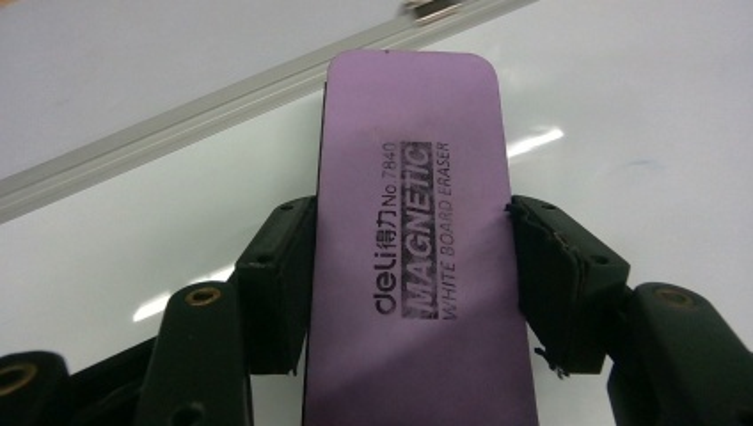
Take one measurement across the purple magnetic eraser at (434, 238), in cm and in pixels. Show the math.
True span ≈ 4.4 cm
Edges: (317, 238), (512, 238)
Apparent span = 512 - 317 = 195 px
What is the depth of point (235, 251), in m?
0.13
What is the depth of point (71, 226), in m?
0.14
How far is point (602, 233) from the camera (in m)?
0.12
